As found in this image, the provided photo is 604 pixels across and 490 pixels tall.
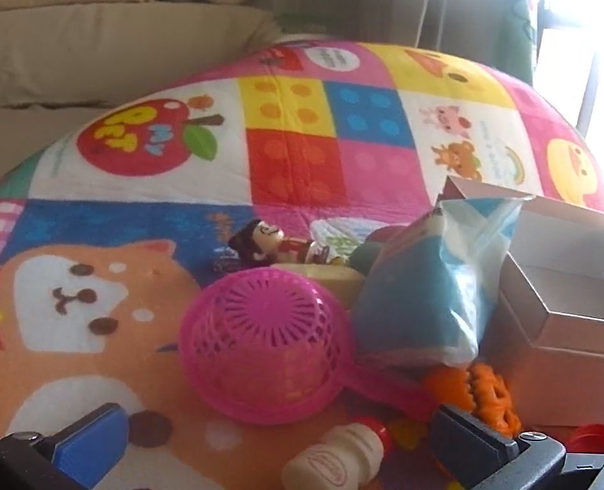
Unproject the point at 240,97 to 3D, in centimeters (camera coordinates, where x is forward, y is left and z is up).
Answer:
(48.9, 6.4, 15.9)

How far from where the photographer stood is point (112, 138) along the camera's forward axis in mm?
419

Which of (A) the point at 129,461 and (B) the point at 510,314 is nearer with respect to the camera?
(A) the point at 129,461

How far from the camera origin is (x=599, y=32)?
7.214ft

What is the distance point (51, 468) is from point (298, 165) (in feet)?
1.329

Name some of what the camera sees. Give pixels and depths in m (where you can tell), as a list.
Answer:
- mat (33,330): 0.225 m
- orange toy (473,391): 0.182 m
- upturned pink basket (263,346): 0.188 m
- blue pouch (428,291)
- small cream bottle (335,470): 0.157 m
- small doll (268,247): 0.307 m

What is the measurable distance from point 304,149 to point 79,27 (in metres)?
0.889

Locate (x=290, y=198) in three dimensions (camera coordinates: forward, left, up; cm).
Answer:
(43.9, 1.1, 4.3)

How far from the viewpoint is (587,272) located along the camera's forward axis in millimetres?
388

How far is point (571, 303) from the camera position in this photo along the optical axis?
0.341 m

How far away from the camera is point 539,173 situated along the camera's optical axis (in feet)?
1.927

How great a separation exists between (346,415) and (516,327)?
0.091 meters

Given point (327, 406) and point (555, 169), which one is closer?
point (327, 406)

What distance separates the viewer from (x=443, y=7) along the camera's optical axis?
84.1 centimetres

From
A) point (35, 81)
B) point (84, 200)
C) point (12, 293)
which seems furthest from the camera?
point (35, 81)

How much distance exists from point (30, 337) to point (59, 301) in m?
0.035

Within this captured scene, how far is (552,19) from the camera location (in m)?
2.669

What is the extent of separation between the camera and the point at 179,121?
445 millimetres
